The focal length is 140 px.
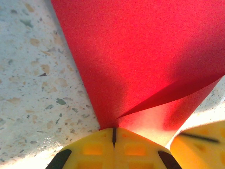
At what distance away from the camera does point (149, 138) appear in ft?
0.364

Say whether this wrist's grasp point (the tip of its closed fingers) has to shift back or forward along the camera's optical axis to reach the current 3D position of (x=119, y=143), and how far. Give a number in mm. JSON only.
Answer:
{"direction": "back", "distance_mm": 24}

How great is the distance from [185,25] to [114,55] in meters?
0.044

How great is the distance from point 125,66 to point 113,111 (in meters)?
0.028

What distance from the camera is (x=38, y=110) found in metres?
0.065

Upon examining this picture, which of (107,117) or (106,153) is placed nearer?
(106,153)

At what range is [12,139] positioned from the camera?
2.63 inches

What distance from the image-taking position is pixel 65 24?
5.3cm

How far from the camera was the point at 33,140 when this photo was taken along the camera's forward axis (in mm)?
71

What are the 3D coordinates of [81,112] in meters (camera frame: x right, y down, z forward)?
(-0.017, 0.016, 0.076)

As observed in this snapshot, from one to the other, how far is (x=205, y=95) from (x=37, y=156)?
13.2cm

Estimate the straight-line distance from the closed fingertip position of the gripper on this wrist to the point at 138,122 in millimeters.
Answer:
19

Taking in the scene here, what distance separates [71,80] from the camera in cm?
6.5

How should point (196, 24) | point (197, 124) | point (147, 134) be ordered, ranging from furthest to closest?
1. point (197, 124)
2. point (147, 134)
3. point (196, 24)

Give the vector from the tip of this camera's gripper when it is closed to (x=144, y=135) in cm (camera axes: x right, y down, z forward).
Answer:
(2.4, 0.6, 1.3)

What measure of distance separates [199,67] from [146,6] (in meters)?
0.062

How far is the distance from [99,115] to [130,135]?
0.020 meters

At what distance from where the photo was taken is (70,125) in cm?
7.7

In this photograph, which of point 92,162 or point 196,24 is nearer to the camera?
point 92,162

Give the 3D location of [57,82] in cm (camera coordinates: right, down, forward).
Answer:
(-2.5, -0.1, 6.3)

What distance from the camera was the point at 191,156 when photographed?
7.5 centimetres

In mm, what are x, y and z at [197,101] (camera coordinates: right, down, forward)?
(72, 15, 115)

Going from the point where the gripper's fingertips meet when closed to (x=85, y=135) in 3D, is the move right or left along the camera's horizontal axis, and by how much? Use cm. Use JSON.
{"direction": "left", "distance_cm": 1.8}

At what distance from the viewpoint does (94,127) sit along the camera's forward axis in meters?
0.084

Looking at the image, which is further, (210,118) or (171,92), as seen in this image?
(210,118)

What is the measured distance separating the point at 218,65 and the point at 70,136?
11.8 centimetres

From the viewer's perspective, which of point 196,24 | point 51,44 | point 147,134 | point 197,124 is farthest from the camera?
point 197,124
